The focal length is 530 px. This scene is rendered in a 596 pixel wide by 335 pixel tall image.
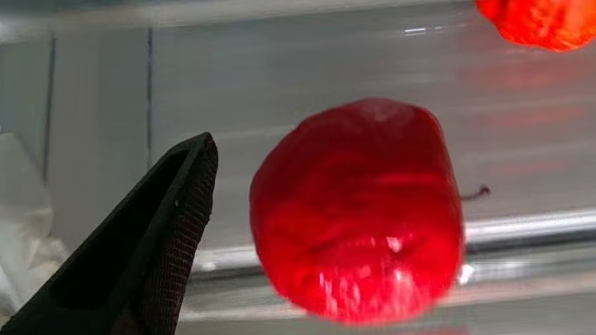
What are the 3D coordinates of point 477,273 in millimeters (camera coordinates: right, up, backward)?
(99, -59, -285)

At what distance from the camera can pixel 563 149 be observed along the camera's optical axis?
242 mm

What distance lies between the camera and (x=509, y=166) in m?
0.247

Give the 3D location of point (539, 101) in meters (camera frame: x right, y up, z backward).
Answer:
(0.115, 0.032, -0.242)

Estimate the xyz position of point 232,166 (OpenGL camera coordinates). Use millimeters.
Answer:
(-30, 0, -262)

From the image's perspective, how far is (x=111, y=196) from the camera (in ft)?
0.863

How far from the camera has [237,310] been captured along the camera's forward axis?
0.302 m

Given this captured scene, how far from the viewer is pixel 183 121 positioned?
0.268 m

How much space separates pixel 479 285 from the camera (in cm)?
28.3

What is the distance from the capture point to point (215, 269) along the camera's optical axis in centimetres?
29.8

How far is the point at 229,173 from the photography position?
262mm

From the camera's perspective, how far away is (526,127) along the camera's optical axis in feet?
0.799
